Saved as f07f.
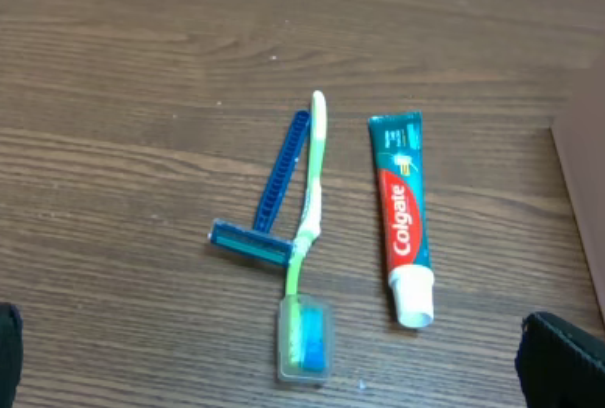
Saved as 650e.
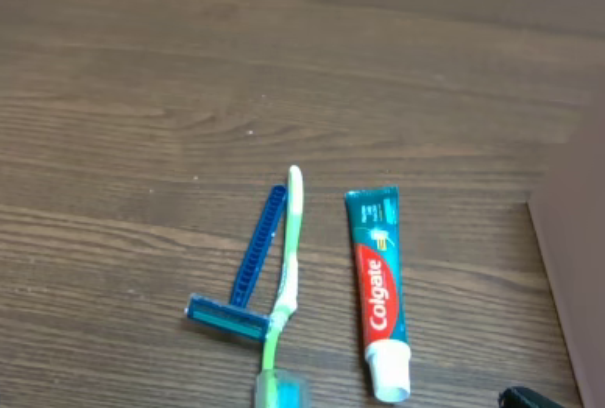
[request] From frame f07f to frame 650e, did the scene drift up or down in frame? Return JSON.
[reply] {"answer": "down"}
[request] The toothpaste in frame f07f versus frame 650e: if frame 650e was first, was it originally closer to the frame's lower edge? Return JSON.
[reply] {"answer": "yes"}
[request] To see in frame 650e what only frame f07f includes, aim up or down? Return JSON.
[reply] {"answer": "down"}
